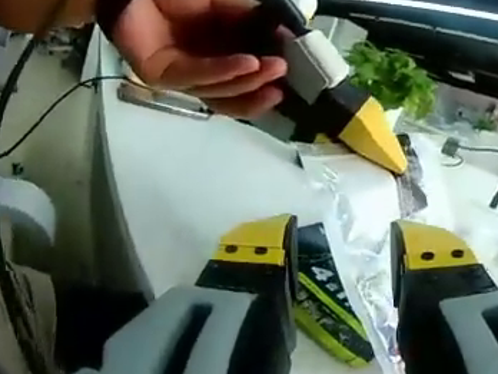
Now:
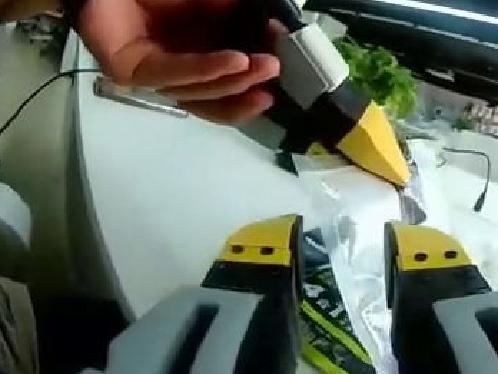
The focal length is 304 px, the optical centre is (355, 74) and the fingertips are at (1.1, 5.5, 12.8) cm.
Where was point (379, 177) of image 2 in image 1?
[378, 164]
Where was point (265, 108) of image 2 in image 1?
[275, 103]
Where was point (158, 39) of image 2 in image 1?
[182, 46]
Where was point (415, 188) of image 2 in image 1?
[417, 177]
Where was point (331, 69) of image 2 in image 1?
[331, 68]
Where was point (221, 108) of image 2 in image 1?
[237, 103]
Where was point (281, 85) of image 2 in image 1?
[288, 83]
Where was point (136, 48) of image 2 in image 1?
[164, 54]
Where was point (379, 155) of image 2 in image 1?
[376, 143]
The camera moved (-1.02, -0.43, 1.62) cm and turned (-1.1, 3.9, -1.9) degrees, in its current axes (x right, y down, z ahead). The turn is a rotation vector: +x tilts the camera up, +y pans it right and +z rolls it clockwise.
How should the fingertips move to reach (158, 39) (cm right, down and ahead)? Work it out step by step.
In image 1: (182, 46)
Lens distortion: too large to triangulate
Depth by eye ≈ 14.6 cm
Right of the camera ≈ -11.3 cm
Down from the camera ≈ -2.0 cm
From the fingertips = (right, down, depth) - fingertips = (-11.3, -2.0, 14.6) - (1.1, 5.5, 12.8) = (-12.4, -7.5, 1.8) cm
If I closed now, would that point be between the fingertips? no
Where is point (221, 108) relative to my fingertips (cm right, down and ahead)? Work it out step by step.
In image 1: (237, 103)
Lens distortion: too large to triangulate
Depth by eye ≈ 15.5 cm
Right of the camera ≈ -7.4 cm
Down from the camera ≈ 1.9 cm
From the fingertips = (right, down, depth) - fingertips = (-7.4, 1.9, 15.5) - (1.1, 5.5, 12.8) = (-8.5, -3.6, 2.7) cm
If I closed now, would that point be between the fingertips? no
